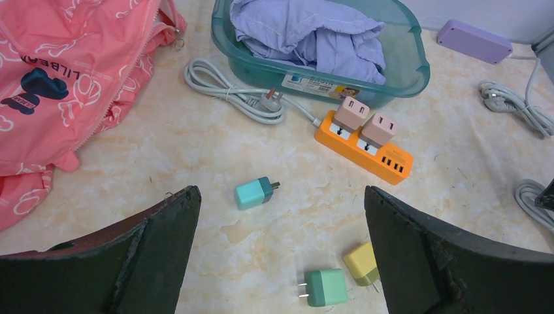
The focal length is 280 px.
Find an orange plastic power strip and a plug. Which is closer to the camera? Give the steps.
Orange plastic power strip: pixel (389, 165), depth ≈ 44.0 cm
Plug: pixel (255, 192), depth ≈ 36.1 cm
Comparison: 36.1 < 44.0
Closer: plug
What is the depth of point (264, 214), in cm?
39.3
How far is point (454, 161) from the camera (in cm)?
51.1
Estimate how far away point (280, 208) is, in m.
0.402
